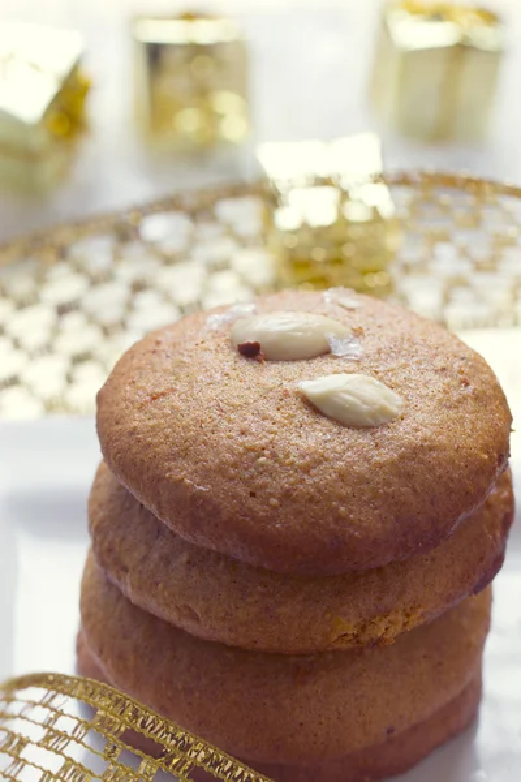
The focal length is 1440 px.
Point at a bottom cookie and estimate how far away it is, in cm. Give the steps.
Position in the image: (352, 763)
Edge pixels: (78, 669), (453, 735)
Span in pixels = √((453 - 78)² + (735 - 669)²) = 381 px
Real span ≈ 6.8 cm
Depth = focal length · real span / span in pixels = 1440 · 6.8 / 381 = 25.7 cm
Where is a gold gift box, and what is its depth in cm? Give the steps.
Position in the image: (330, 213)
Edge pixels: (309, 141), (352, 287)
Span in pixels = √((352 - 309)² + (287 - 141)²) = 152 px
Real span ≈ 3.9 cm
Depth = focal length · real span / span in pixels = 1440 · 3.9 / 152 = 36.9 cm
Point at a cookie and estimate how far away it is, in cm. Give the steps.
Position in the image: (288, 597)
Edge pixels: (100, 566), (483, 585)
Span in pixels = √((483 - 100)² + (585 - 566)²) = 383 px
Real span ≈ 6.3 cm
Depth = focal length · real span / span in pixels = 1440 · 6.3 / 383 = 23.7 cm
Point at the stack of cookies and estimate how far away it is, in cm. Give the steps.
Position in the image: (301, 532)
Edge pixels: (297, 778), (301, 293)
Span in pixels = √((301 - 297)² + (778 - 293)²) = 485 px
Real span ≈ 8.2 cm
Depth = focal length · real span / span in pixels = 1440 · 8.2 / 485 = 24.3 cm
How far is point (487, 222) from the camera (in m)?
0.373
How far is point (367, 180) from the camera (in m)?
0.371
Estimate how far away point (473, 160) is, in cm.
47.5
